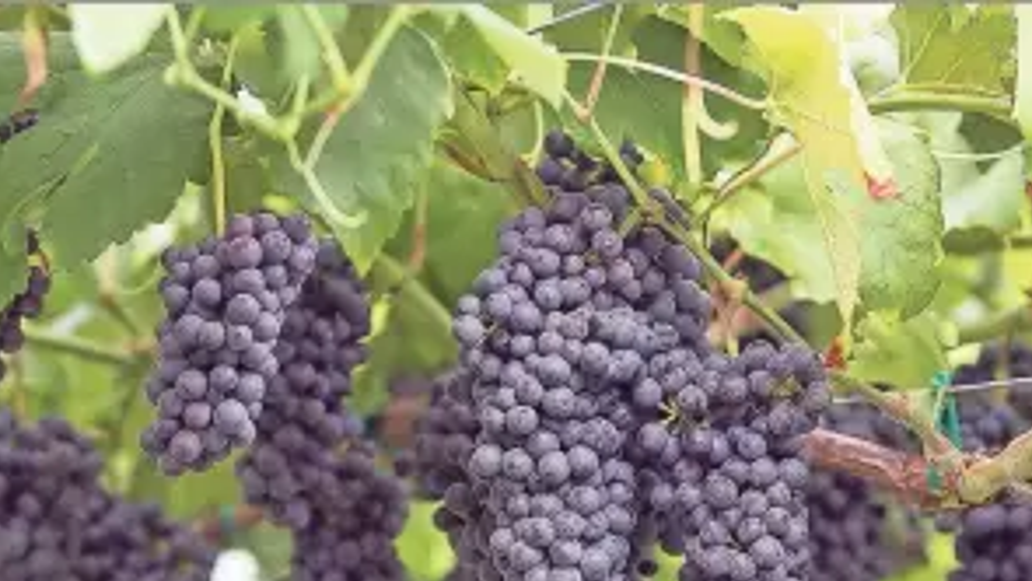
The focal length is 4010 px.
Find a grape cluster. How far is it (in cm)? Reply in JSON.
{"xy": [568, 505], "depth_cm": 114.9}
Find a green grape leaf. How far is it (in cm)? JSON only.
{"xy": [61, 187], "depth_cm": 122.3}
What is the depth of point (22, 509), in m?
1.494
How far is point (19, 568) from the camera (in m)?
1.498
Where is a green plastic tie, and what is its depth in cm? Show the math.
Position in the image: (942, 421)
Edges: (935, 491), (946, 372)
Size in pixels = sqrt((946 - 935)**2 + (491 - 372)**2) = 120 px
Physical size ~ 4.2 cm
Depth = focal length * physical size / size in pixels = 4010 * 4.2 / 120 = 140.3 cm
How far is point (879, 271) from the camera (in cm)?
125.8
